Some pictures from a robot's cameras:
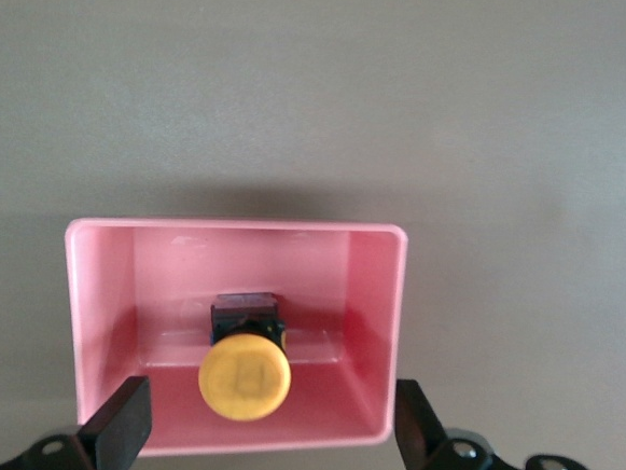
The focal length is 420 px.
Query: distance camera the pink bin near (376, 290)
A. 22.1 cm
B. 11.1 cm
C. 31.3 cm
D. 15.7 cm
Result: A.
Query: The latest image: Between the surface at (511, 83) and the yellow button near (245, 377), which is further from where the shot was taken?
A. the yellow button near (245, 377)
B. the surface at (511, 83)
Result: B.
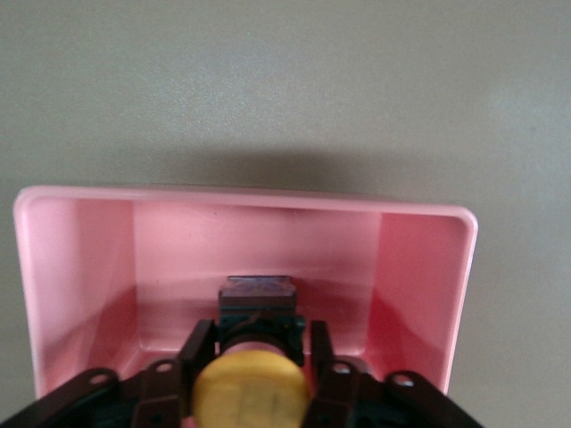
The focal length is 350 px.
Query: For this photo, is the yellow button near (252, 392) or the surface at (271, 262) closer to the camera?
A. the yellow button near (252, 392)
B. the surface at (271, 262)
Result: A.
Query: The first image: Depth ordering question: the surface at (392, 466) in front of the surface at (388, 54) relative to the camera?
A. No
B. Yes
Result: A.
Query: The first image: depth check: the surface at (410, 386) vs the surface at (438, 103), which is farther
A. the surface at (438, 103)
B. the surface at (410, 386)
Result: A.
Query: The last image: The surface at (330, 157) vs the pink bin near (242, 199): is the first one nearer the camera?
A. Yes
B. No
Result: B.
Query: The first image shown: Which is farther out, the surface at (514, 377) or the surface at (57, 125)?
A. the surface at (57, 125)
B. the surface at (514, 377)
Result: B.
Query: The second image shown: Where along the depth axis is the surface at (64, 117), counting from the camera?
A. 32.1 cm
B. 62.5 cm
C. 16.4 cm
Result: C.
